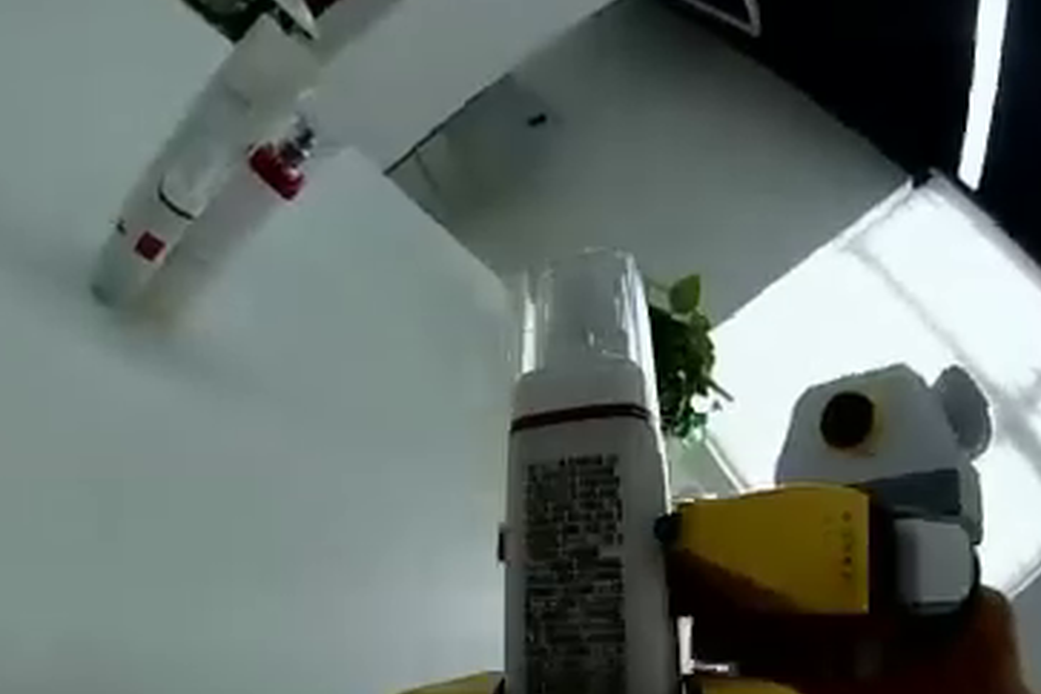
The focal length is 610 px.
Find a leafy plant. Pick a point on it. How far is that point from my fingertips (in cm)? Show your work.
Where the fingertips would meet: pixel (573, 633), depth ~ 12.4 cm
Leafy plant: pixel (678, 351), depth ~ 116.0 cm
Forward = object depth - fingertip depth = 116.0 - 12.4 = 103.6 cm
Right of the fingertips ~ 18.2 cm
Down from the fingertips ~ -14.5 cm
Total distance = sqrt(forward**2 + right**2 + down**2) = sqrt(103.6**2 + 18.2**2 + (-14.5)**2) = 106.2 cm
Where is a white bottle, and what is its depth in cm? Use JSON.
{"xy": [589, 577], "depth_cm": 9.8}
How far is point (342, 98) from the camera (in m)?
2.36
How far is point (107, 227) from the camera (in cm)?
30.7
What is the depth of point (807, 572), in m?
0.10
